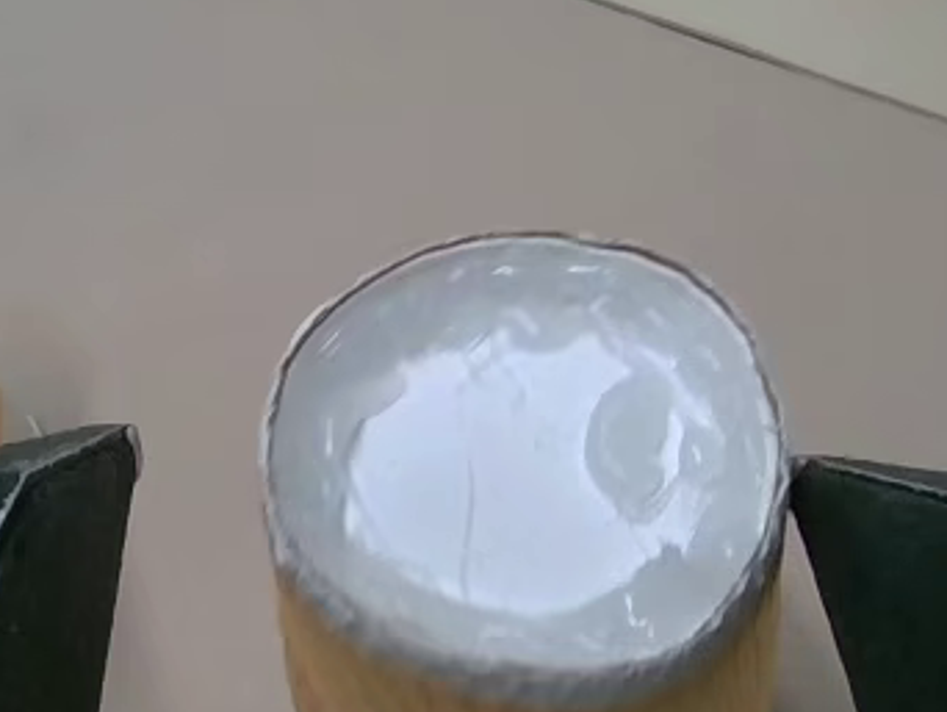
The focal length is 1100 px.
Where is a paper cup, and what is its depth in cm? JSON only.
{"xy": [527, 464], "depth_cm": 10.0}
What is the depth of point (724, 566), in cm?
8.9
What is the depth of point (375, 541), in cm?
9.6
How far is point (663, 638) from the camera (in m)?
0.086
